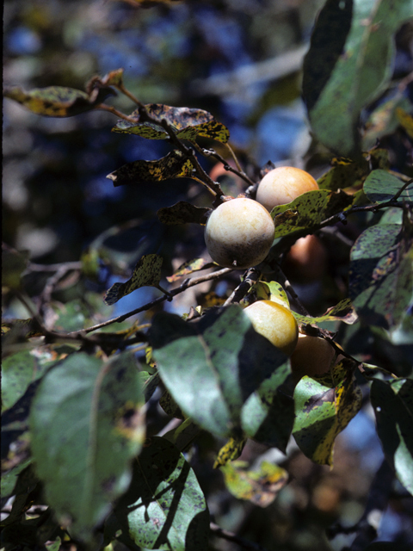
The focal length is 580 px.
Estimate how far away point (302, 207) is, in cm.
31.7
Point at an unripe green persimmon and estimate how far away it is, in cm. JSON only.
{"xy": [239, 233], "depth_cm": 29.3}
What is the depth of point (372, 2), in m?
0.246
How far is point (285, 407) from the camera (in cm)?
24.9
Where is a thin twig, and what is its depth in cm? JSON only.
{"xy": [158, 300], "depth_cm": 30.0}
